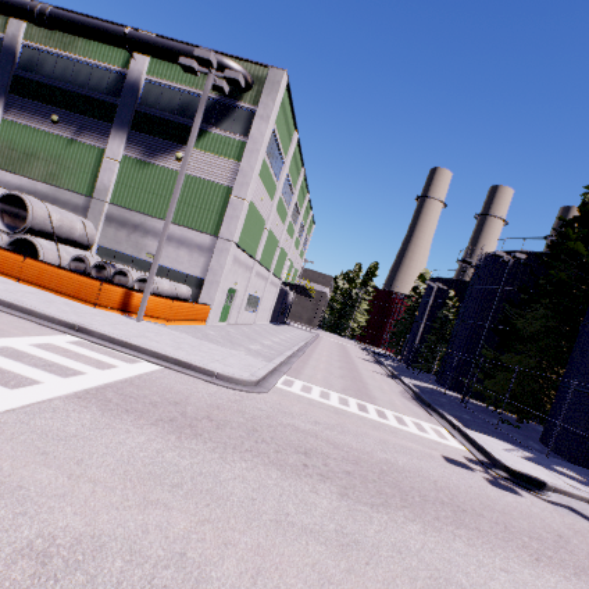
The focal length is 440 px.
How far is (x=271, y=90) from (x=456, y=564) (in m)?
26.0

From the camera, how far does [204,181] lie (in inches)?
1055

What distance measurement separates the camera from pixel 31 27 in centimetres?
2828

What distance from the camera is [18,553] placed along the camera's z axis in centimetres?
341

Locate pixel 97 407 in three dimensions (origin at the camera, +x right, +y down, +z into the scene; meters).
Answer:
(-3.34, 1.94, 7.31)

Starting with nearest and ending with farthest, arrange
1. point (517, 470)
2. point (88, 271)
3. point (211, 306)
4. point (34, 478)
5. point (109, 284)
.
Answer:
point (34, 478) < point (517, 470) < point (109, 284) < point (88, 271) < point (211, 306)

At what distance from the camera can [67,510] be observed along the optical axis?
4194 mm

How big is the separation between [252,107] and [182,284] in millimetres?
10885

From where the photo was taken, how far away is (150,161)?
89.0 feet

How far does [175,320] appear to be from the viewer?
20941 millimetres

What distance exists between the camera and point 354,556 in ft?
16.5

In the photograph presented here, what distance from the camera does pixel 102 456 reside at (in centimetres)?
559

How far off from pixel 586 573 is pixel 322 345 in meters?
38.5

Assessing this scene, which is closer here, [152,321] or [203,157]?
[152,321]

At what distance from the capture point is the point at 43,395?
7104 millimetres

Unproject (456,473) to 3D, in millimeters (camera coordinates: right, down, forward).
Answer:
(3964, 4411, 10546)

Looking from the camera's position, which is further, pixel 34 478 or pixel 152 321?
pixel 152 321

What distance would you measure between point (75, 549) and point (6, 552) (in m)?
0.53

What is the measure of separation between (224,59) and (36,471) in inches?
997

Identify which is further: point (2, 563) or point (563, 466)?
point (563, 466)

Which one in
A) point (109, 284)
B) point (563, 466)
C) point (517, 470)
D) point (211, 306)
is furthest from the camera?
point (211, 306)

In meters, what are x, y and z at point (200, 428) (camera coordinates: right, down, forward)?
(-1.72, 2.48, 7.89)

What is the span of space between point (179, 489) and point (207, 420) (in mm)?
3188
